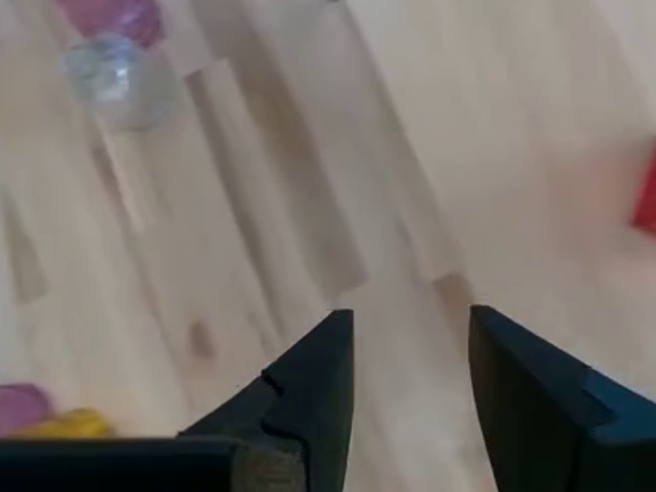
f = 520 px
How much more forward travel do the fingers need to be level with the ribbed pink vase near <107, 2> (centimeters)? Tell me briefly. About 37 centimetres.
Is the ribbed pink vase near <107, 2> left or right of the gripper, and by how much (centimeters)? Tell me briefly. Maybe 22 centimetres left.
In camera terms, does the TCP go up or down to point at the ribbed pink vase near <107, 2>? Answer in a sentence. The answer is up.
